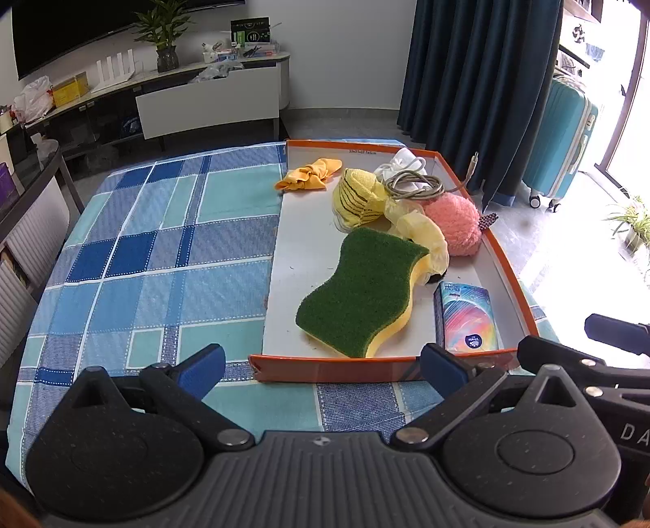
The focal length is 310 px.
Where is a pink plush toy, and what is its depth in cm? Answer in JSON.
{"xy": [457, 217], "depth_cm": 28.1}
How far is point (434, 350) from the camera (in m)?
0.122
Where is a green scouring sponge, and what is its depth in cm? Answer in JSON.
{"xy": [364, 303], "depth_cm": 22.3}
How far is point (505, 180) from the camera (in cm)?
100.0
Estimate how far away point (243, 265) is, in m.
0.307
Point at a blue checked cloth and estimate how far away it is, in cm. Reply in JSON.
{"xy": [161, 272], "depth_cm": 29.4}
